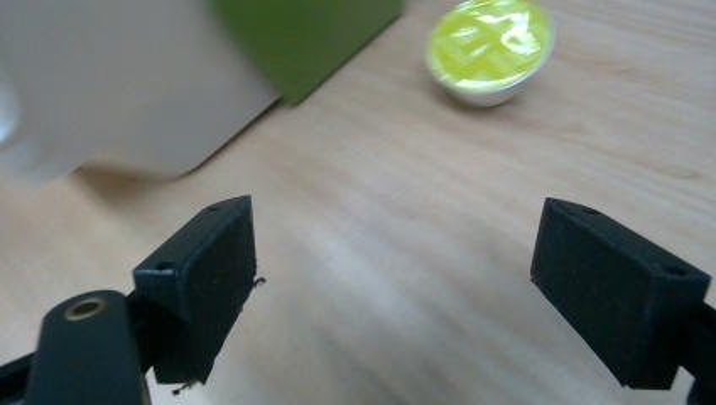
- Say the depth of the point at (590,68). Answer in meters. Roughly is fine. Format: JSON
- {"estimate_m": 0.21}
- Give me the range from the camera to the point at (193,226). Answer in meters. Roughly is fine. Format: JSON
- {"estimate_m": 0.08}
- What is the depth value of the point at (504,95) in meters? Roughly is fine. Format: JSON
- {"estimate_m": 0.17}
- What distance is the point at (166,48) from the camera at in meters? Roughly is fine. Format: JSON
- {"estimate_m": 0.13}
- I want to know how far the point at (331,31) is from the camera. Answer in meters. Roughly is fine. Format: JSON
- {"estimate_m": 0.20}
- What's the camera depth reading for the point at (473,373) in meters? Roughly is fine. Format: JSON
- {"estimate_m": 0.12}
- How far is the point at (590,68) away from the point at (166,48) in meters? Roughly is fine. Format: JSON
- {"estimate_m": 0.22}
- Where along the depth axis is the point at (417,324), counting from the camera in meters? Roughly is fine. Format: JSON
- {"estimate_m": 0.13}
